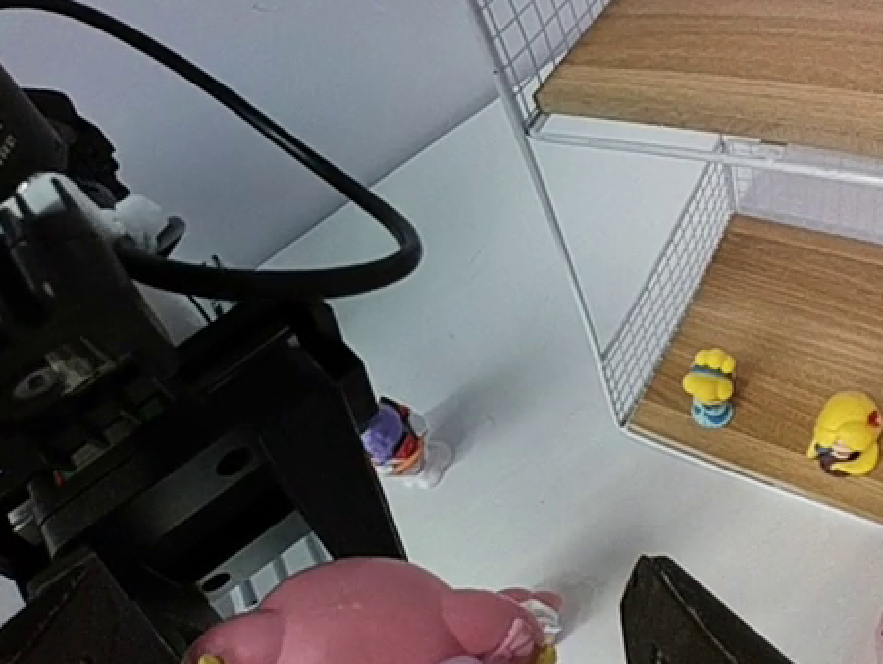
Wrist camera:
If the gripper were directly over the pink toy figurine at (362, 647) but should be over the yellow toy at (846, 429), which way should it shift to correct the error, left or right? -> right
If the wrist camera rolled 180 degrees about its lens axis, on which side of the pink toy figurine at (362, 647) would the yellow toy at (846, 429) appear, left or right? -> left
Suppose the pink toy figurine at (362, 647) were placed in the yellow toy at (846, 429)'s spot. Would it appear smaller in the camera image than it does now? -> yes
